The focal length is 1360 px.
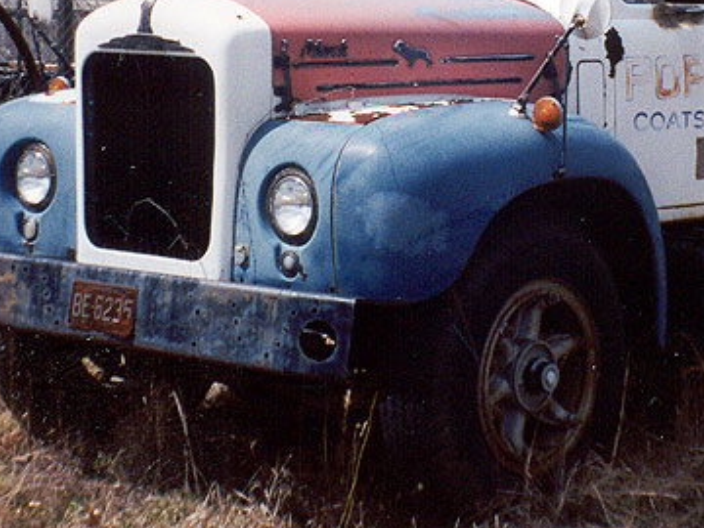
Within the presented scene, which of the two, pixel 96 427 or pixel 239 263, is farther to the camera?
pixel 96 427

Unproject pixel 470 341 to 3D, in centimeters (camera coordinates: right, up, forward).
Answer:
(35, -23, 405)

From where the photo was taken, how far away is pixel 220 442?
5.04 metres

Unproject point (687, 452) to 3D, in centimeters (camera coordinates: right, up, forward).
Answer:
(120, -68, 484)

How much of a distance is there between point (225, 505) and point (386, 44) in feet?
5.09

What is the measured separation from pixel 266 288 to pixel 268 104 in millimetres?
609

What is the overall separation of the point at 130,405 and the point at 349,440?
34.6 inches

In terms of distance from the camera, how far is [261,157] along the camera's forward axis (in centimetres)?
400

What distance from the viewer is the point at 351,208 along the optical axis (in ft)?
12.4

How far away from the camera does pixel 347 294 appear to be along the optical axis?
150 inches

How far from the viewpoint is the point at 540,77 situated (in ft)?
15.6

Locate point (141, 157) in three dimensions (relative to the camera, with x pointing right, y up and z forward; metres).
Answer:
(-0.66, 0.34, 4.37)

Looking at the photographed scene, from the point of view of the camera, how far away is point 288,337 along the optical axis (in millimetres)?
3828

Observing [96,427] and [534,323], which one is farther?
[96,427]

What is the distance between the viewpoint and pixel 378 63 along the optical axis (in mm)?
4450

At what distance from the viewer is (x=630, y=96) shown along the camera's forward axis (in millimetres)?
5044

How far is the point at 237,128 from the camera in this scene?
409 cm

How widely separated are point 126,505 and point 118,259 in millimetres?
777

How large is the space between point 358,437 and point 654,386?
1255 millimetres

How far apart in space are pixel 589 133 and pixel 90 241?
1643mm
